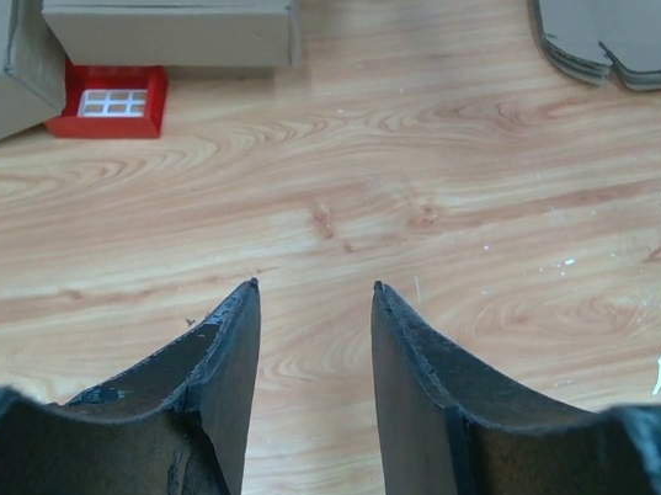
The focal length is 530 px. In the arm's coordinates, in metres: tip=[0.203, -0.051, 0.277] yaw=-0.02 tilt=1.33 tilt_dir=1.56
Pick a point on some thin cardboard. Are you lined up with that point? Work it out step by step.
Thin cardboard: pixel (124, 22)
Going straight down, the gripper lands at: (319, 409)
Gap right in the picture ≈ -0.148 m
Gap up in the picture ≈ 0.259 m
Picture right, in the arm's axes = (cos(yaw), sin(yaw)) = (cos(-0.02), sin(-0.02)) = (1.000, -0.020)
Picture up, in the arm's axes = (-sin(yaw), cos(yaw)) = (0.020, 1.000)
Move = gap right × picture right + gap up × picture up = -0.148 × (1.000, -0.020) + 0.259 × (0.020, 1.000) = (-0.143, 0.262) m
Goal = tip + move = (0.203, -0.051) + (-0.143, 0.262) = (0.060, 0.211) m
Distance to move = √((-0.143)² + 0.262²) = 0.298 m
Lined up (within 0.02 m)? 0.298 ≥ 0.02, so no
